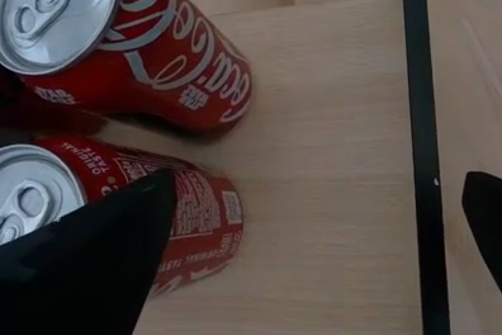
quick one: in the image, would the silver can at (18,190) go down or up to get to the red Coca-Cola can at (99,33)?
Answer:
up
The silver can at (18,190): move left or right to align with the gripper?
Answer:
right
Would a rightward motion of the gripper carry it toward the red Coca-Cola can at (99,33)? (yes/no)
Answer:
No.
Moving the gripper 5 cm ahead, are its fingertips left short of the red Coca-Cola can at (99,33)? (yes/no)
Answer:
No.
